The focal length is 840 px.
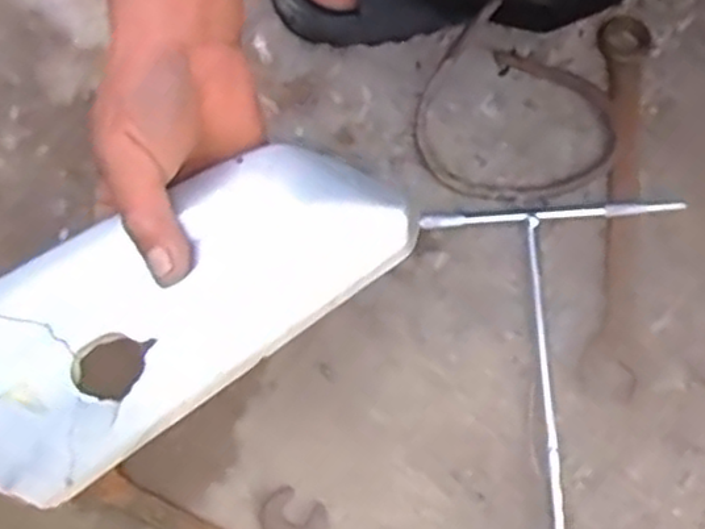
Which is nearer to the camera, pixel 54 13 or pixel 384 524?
pixel 384 524

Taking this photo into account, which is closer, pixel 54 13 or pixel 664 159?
pixel 664 159

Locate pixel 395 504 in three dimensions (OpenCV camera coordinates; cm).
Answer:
(2.5, 13.9, 48.5)

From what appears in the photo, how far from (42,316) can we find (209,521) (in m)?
0.160

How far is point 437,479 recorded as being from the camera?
0.488 m

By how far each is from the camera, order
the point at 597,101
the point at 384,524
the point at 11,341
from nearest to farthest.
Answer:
the point at 11,341, the point at 384,524, the point at 597,101

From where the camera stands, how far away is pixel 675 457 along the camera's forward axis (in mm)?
480

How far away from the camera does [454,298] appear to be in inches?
20.06

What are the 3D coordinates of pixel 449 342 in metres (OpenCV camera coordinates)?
(0.059, 0.047, 0.504)

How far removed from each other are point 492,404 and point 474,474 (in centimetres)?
4.2

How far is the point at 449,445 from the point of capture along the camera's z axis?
1.610ft

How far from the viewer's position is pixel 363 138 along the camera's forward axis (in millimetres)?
544

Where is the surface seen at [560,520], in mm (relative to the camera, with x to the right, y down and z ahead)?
(118, 144, 465)

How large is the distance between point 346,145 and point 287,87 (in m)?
0.055

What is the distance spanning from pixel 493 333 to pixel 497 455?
7.3 centimetres

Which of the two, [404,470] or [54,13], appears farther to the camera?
[54,13]

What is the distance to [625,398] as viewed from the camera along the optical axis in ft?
1.608

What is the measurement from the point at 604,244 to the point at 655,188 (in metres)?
0.051

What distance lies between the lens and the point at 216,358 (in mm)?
396

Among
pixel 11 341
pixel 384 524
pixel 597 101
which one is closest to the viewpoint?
pixel 11 341

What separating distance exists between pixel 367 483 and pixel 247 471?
2.72 inches

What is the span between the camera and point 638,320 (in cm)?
50.1

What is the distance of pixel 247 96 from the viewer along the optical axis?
0.416 metres
